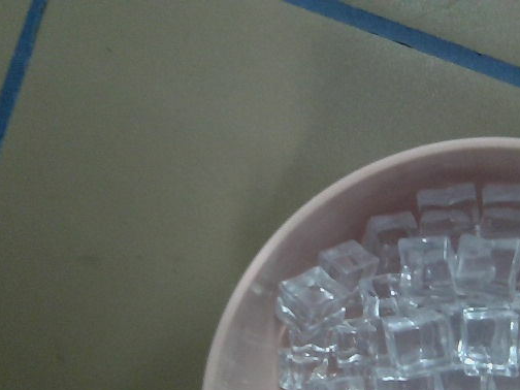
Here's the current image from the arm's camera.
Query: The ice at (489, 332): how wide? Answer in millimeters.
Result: About 24 mm.
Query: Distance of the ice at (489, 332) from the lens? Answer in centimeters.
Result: 20.1 cm.
